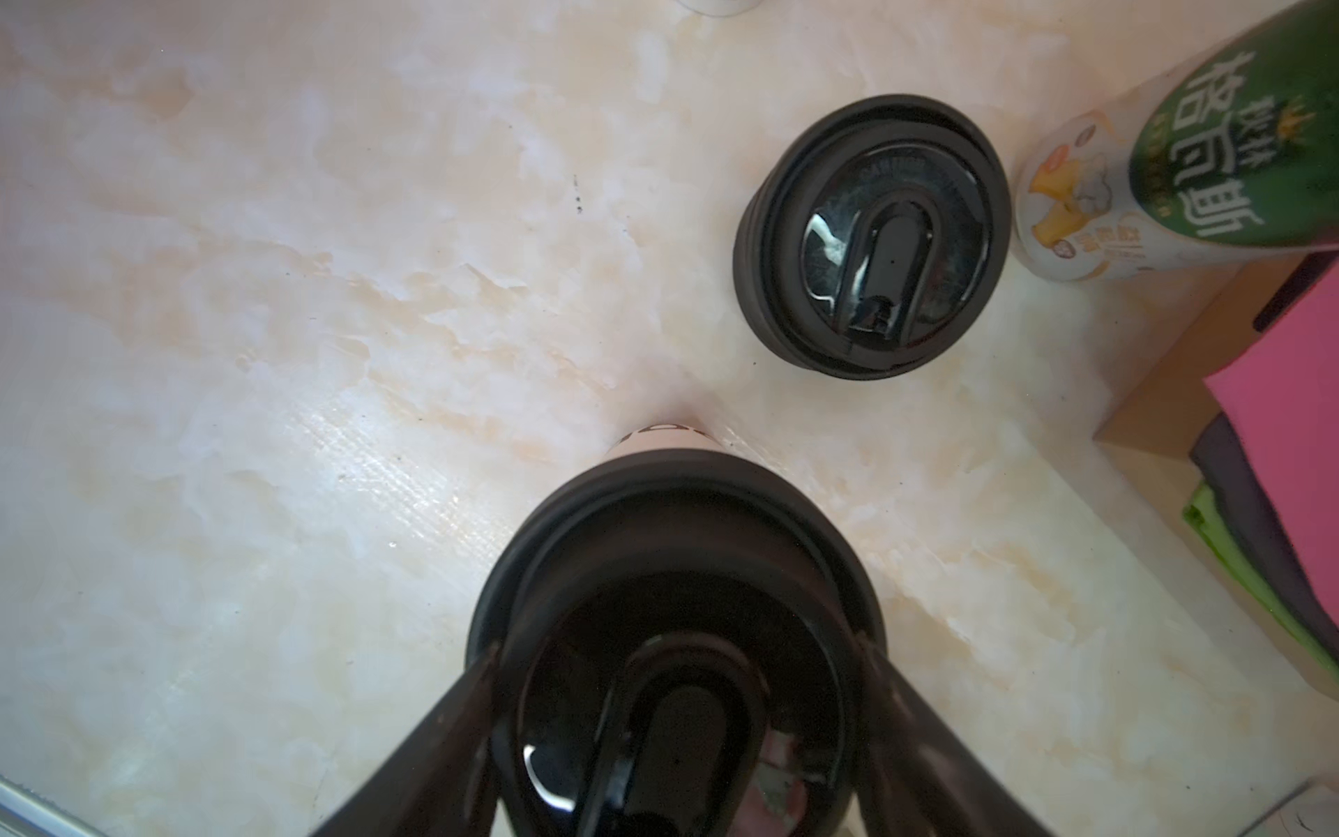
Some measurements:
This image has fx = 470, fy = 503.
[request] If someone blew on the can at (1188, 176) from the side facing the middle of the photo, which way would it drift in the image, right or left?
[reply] right
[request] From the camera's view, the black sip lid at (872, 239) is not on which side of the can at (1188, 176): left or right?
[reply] right
